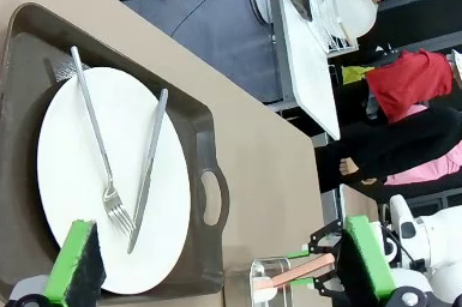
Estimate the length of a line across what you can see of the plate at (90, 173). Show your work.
Real size ≈ 25.1 cm
Opposite edges: (88, 70), (138, 291)
Size in pixels = √((138 - 88)² + (291 - 70)²) = 227 px
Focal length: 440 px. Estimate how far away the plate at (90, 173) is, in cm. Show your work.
Depth = focal length × real size / size in pixels = 440 × 25.1 / 227 = 48.7 cm
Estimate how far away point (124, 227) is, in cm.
46.5
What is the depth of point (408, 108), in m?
2.46
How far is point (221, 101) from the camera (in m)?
0.80
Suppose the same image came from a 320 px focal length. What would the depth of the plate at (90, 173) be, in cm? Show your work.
Depth = focal length × real size / size in pixels = 320 × 25.1 / 227 = 35.4 cm
